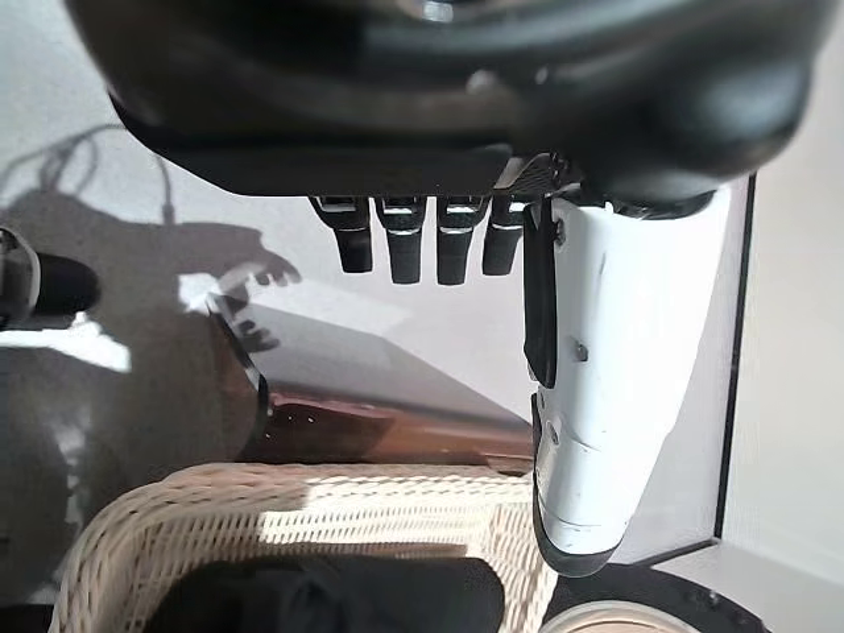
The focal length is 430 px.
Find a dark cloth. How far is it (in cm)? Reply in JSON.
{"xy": [303, 594], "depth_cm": 23.9}
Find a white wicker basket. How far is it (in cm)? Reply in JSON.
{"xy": [488, 530], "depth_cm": 37.6}
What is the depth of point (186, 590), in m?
0.228
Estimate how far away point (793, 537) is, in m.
1.276
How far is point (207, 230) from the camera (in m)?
0.537
